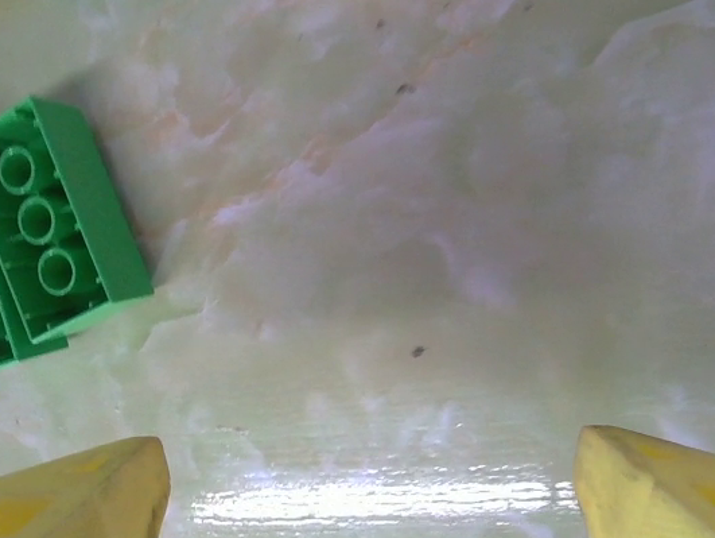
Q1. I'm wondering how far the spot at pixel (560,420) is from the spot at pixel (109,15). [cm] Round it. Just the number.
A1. 18

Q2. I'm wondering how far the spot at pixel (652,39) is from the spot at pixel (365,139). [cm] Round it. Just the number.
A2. 8

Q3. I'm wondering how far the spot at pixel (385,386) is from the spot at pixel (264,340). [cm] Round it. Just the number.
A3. 4

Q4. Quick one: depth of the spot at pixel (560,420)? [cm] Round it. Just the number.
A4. 14

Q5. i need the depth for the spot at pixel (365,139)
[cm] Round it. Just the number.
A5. 15

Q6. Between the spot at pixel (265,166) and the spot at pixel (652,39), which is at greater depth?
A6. spot at pixel (265,166)

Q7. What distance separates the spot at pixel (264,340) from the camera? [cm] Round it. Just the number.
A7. 16

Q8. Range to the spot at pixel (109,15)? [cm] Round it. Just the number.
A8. 16

